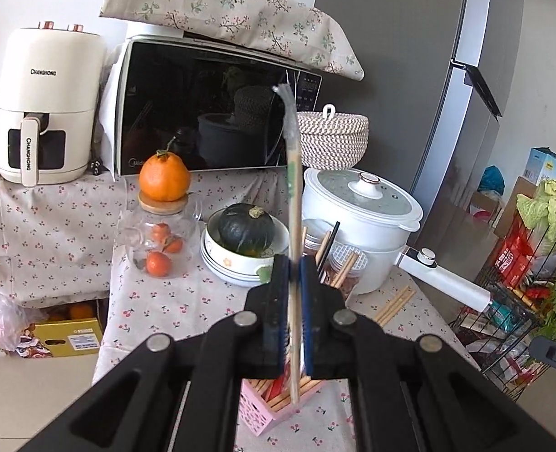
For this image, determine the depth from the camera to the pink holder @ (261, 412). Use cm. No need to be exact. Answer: around 22 cm
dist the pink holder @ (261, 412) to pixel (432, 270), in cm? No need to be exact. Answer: around 37 cm
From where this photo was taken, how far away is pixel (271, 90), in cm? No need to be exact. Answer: around 54 cm
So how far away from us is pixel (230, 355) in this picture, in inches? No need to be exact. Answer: around 3 in
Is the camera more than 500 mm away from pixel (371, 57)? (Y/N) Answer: Y
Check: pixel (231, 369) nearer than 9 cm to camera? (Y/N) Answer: Y
